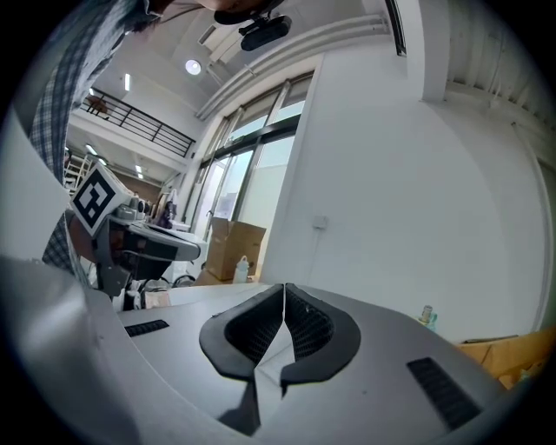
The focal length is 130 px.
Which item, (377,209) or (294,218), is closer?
(377,209)

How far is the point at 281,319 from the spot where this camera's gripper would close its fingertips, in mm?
33

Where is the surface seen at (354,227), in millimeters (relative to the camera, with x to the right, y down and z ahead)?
(417, 43, 703)

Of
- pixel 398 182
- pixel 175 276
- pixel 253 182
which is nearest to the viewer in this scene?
pixel 398 182

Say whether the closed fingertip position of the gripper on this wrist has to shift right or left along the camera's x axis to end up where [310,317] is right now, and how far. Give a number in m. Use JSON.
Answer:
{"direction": "right", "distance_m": 0.025}

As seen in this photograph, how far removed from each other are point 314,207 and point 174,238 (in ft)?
2.682

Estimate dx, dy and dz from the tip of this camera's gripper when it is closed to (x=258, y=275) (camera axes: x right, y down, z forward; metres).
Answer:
(-0.209, 0.449, 1.006)

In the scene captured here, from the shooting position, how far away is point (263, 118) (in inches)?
92.17

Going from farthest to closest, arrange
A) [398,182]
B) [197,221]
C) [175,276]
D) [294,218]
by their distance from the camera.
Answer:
[197,221] > [175,276] > [294,218] > [398,182]

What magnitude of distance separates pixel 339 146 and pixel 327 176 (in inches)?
10.36

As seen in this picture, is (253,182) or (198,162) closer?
(253,182)

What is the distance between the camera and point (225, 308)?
468mm

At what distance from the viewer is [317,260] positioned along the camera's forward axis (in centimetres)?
77.8

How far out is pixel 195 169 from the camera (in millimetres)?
3431

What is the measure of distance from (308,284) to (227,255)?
57.3cm

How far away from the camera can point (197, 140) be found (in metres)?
3.955

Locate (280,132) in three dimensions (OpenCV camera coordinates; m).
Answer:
(-0.036, -1.298, 1.743)

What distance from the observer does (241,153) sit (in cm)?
229.7

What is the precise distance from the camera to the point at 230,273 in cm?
86.5

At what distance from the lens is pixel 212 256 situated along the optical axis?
2.942ft

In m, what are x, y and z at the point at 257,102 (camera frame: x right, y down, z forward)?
(-0.699, -3.267, 2.924)

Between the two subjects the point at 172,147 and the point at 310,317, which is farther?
the point at 172,147

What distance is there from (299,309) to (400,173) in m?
0.929

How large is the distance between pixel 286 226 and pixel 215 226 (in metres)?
0.526

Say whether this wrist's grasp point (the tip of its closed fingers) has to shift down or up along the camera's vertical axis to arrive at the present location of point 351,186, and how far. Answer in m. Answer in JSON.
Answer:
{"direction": "up", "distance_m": 0.265}

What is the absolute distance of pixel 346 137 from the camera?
2.780 feet

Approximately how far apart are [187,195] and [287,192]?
364.6 centimetres
